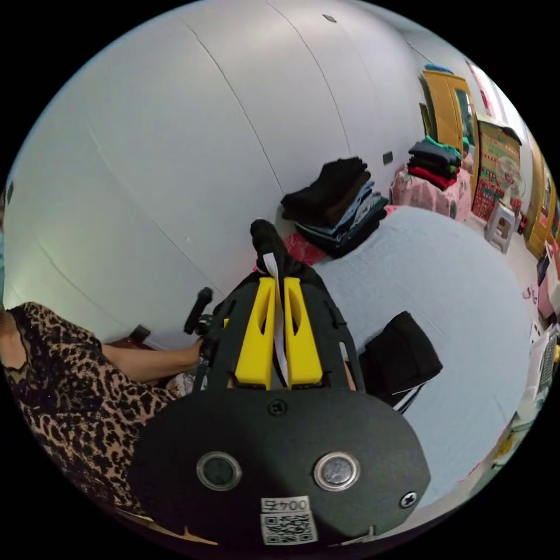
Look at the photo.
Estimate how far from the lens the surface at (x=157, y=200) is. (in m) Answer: 0.456 meters
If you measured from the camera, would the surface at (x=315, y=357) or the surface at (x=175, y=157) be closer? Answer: the surface at (x=315, y=357)
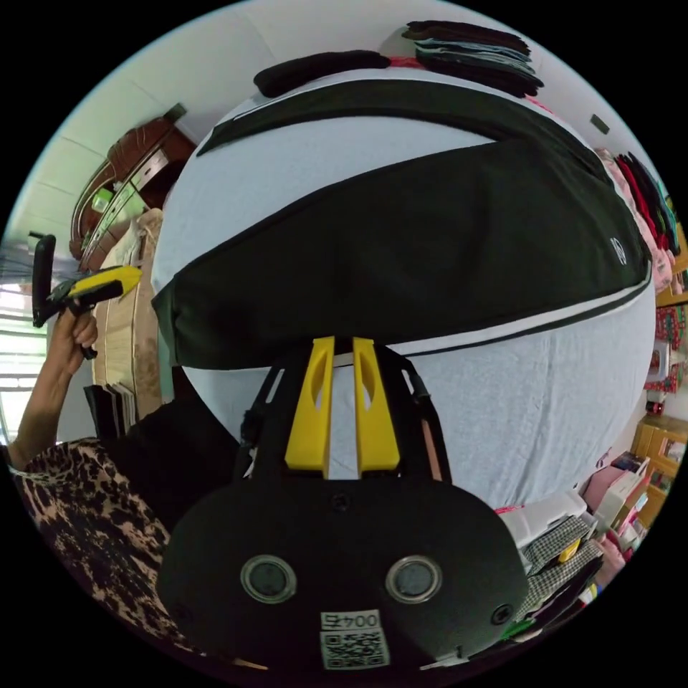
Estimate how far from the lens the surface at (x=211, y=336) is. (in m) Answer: 0.203 meters
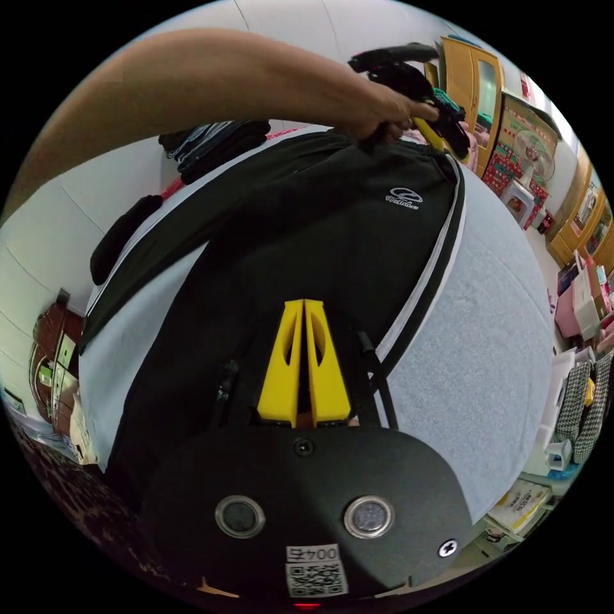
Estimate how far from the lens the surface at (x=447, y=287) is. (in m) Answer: 0.148 meters
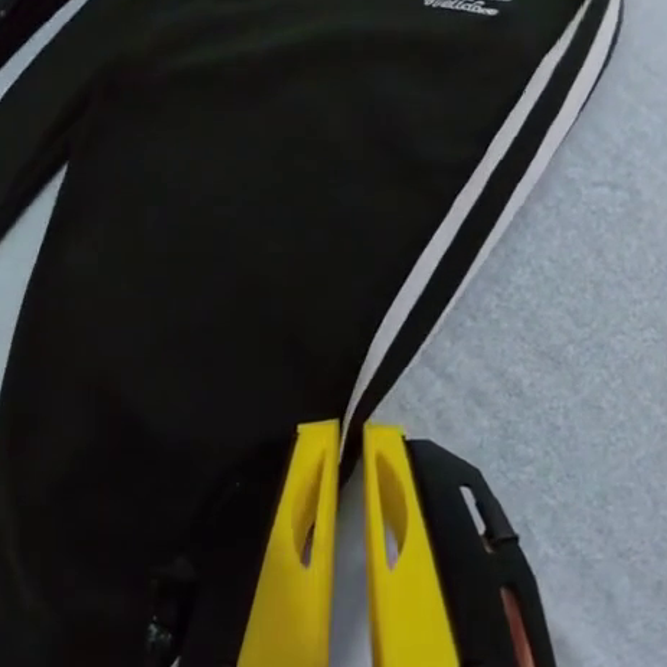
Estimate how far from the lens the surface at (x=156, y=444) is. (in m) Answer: 0.179 meters
